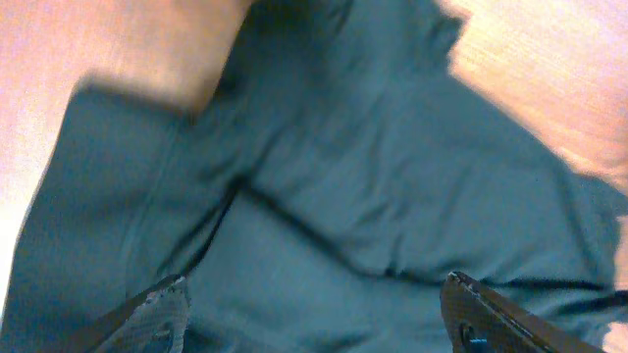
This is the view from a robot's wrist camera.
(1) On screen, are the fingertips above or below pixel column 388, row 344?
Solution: Above.
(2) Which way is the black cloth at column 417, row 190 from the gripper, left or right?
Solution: Right.
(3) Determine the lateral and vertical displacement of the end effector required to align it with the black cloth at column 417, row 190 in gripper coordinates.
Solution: 102 mm to the right and 81 mm down.
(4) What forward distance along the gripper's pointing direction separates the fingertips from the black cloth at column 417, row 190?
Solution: 211 mm.
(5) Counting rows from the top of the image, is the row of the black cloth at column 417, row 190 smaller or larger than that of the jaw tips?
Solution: Smaller.
